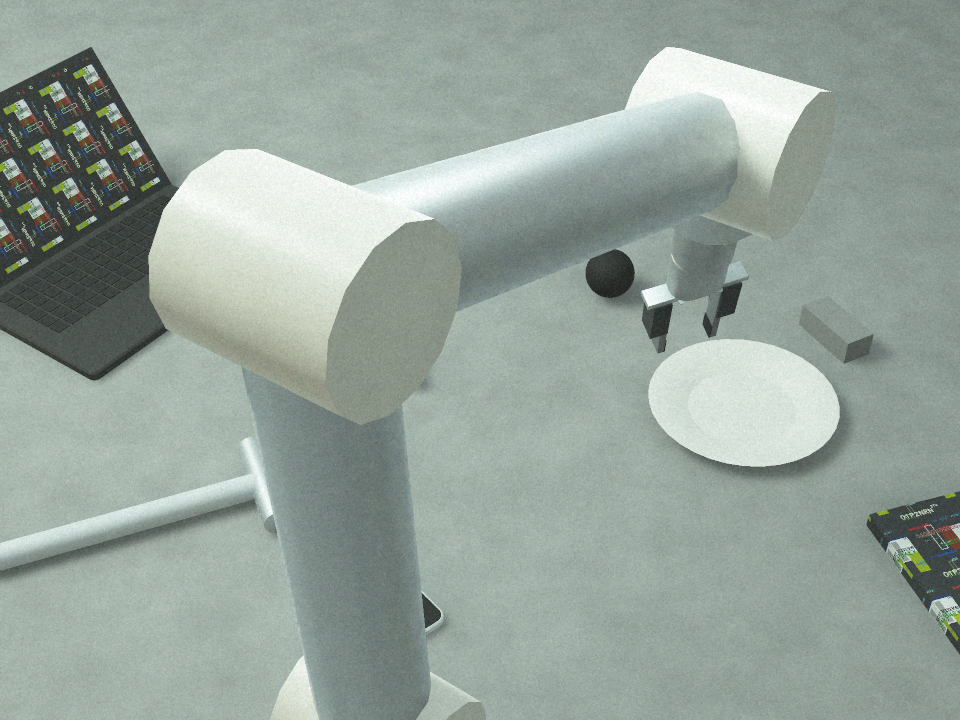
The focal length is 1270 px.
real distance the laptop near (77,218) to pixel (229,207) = 1.04 meters
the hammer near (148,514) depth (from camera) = 1.20 meters
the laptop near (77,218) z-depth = 1.57 meters
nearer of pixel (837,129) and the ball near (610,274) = the ball near (610,274)
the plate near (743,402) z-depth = 1.33 meters
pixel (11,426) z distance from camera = 1.33 meters
